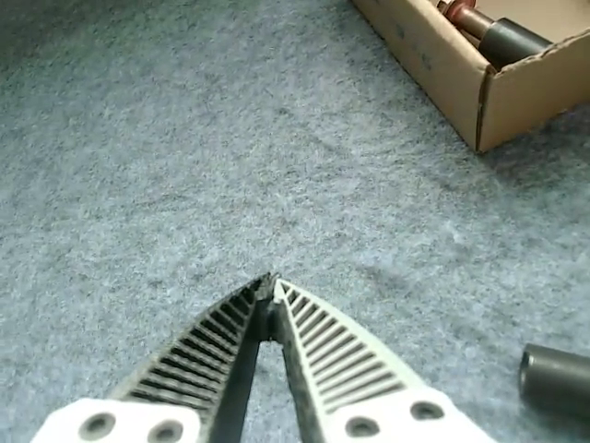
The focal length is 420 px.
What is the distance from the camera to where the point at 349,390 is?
82 millimetres

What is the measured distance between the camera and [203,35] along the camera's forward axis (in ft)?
0.925

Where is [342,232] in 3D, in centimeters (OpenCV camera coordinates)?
(2.1, 0.5, 18.7)

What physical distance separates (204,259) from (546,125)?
0.165 meters

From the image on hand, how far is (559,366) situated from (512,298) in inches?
1.20

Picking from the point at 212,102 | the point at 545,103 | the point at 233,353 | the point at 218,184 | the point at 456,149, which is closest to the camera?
the point at 233,353

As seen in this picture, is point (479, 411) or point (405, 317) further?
point (405, 317)

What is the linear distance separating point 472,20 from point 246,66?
12.8 centimetres

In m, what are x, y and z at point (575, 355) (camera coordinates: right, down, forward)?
(0.088, 0.042, 0.131)

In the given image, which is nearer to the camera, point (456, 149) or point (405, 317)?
point (405, 317)

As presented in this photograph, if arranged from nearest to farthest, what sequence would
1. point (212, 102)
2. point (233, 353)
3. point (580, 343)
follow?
point (233, 353) → point (580, 343) → point (212, 102)

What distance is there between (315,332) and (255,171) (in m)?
0.131

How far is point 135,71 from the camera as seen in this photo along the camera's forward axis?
290 mm

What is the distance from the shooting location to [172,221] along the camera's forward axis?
22.3 centimetres

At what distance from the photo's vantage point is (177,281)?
0.206 metres

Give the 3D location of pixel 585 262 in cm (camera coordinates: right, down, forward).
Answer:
(10.5, 1.5, 15.0)

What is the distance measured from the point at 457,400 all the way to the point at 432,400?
8.2cm

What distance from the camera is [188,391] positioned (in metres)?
0.083

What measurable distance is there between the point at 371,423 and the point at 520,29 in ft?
0.591

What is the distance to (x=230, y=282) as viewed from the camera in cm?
19.6

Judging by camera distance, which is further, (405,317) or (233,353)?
(405,317)

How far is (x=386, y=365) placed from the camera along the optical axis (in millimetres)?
88

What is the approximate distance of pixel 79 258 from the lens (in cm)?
23.4
